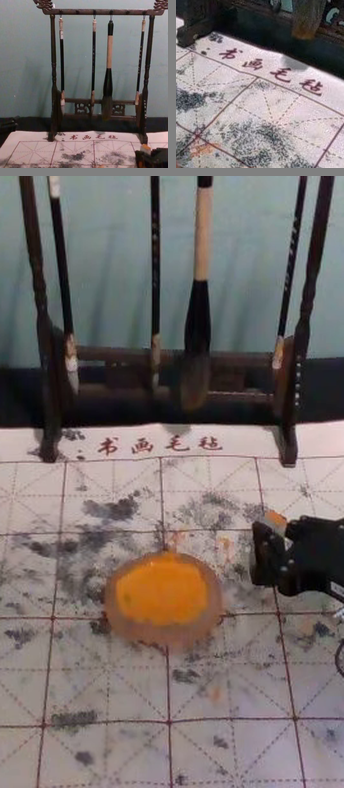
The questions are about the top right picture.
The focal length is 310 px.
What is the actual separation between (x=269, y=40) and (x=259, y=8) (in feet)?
0.207

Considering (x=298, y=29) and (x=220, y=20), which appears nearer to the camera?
(x=298, y=29)

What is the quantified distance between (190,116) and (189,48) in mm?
117

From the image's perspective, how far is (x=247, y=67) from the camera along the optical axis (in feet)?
1.176

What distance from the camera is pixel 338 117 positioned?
299mm

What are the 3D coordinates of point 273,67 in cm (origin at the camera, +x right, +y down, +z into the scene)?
(1.4, -1.9, 35.6)

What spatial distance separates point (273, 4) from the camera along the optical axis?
0.321 m

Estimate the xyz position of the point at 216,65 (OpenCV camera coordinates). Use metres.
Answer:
(-0.051, -0.021, 0.359)

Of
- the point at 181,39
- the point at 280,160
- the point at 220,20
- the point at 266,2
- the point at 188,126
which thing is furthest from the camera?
the point at 220,20

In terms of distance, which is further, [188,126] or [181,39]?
[181,39]

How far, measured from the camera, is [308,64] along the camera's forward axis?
0.361m

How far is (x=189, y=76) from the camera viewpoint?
0.342 meters

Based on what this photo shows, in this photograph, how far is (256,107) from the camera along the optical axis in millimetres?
306

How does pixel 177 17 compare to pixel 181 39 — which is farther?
pixel 177 17

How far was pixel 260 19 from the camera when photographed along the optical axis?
0.438 m

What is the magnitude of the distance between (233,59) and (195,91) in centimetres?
6.8

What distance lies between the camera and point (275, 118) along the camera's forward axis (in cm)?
29.7

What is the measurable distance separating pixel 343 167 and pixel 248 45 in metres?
0.193

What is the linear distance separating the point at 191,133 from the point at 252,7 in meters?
0.156

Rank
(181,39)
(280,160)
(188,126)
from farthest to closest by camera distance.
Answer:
(181,39)
(188,126)
(280,160)

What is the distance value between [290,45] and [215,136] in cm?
16.5

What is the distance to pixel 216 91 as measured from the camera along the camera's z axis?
32.5 cm

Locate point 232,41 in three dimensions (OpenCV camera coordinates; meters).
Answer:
(-0.036, -0.054, 0.397)
